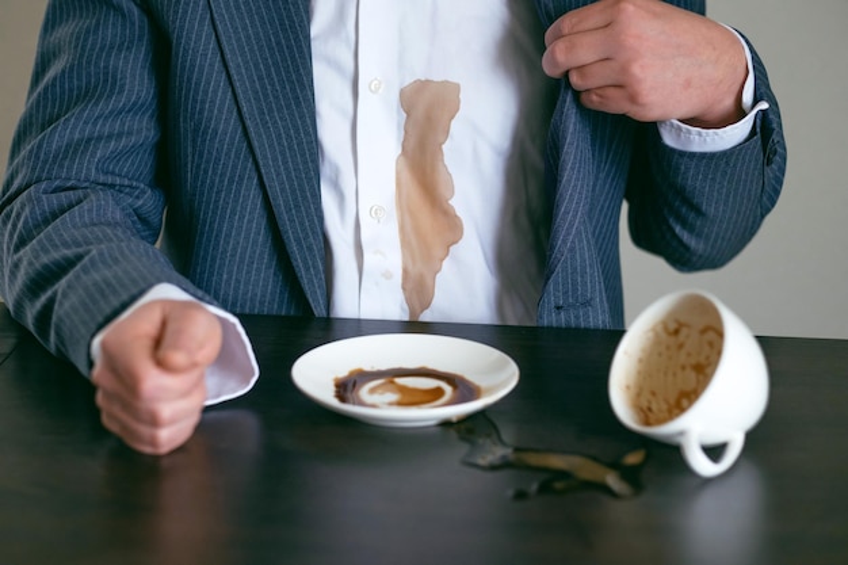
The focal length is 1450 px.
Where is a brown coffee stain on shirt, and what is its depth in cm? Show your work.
Position in the image: (426, 189)
Edge pixels: (417, 319), (428, 80)
Size in pixels = √((428 - 417)² + (319 - 80)²) = 239 px
Actual size ≈ 20.7 cm
Depth = focal length × actual size / size in pixels = 1450 × 20.7 / 239 = 125.6 cm
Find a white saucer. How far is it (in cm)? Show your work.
Position in the image: (405, 355)
Edge pixels: (291, 374), (516, 374)
Size in pixels = 516 - 291 = 225 px
Actual size ≈ 15.1 cm
Depth = focal length × actual size / size in pixels = 1450 × 15.1 / 225 = 97.3 cm
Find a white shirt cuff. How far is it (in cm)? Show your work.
Position in the image: (229, 357)
Edge pixels: (132, 304), (258, 377)
Size in pixels = √((258 - 132)² + (377 - 304)²) = 146 px
Actual size ≈ 9.4 cm
Depth = focal length × actual size / size in pixels = 1450 × 9.4 / 146 = 93.4 cm
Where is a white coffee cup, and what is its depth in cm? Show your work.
Position in the image: (690, 378)
Edge pixels: (660, 298), (726, 469)
Size in pixels = √((726 - 660)² + (469 - 298)²) = 183 px
Actual size ≈ 11.2 cm
Depth = focal length × actual size / size in pixels = 1450 × 11.2 / 183 = 88.7 cm
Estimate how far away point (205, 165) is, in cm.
122.0
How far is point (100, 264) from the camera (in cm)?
96.7
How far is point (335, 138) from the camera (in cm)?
125.4
